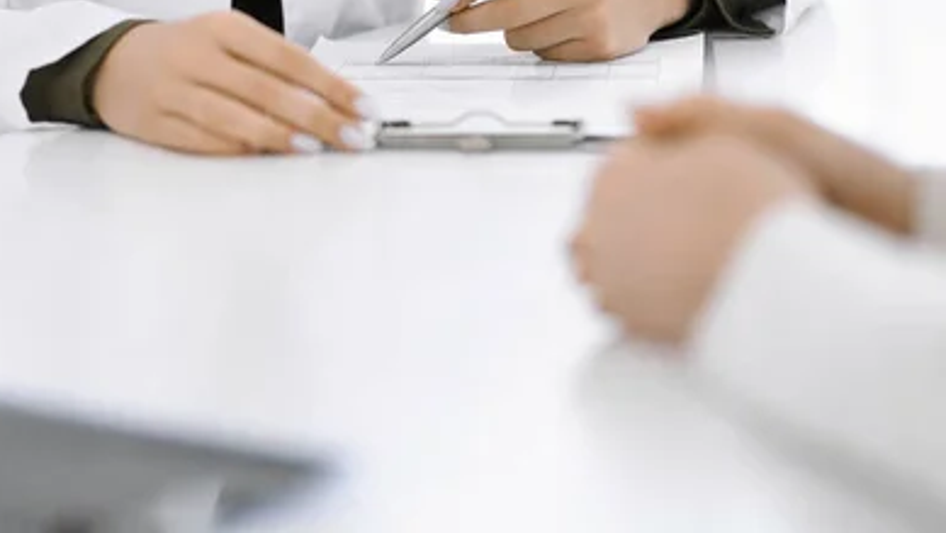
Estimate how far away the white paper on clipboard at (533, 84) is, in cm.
148.2
